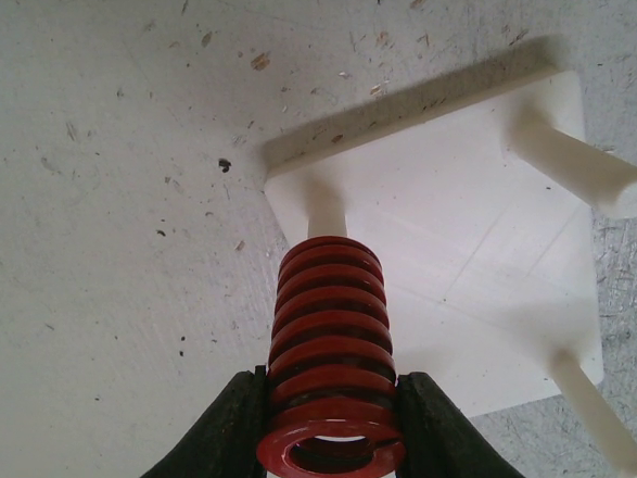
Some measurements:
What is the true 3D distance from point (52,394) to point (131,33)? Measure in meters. 0.20
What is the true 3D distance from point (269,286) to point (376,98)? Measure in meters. 0.10
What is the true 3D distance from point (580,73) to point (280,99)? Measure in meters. 0.11
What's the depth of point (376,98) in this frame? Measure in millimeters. 161
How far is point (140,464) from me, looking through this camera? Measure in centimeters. 26
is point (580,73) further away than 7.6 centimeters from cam yes
